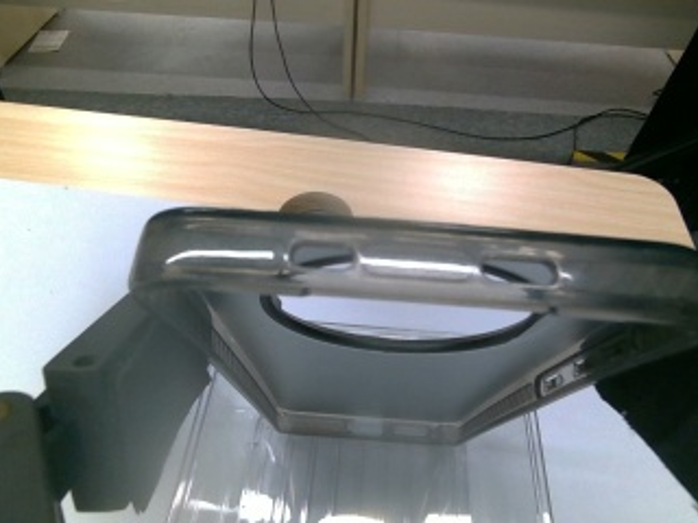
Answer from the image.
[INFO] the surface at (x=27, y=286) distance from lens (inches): 9.8
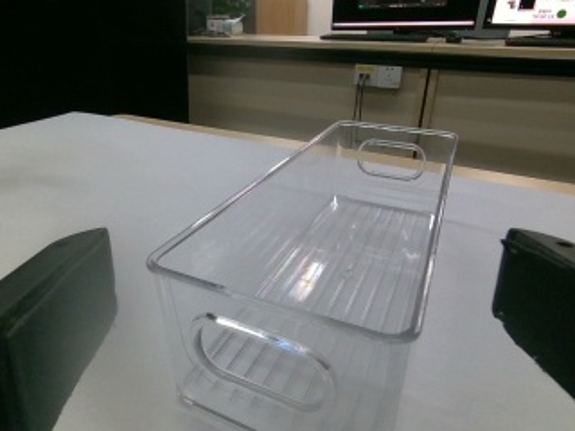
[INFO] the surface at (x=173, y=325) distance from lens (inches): 6.0
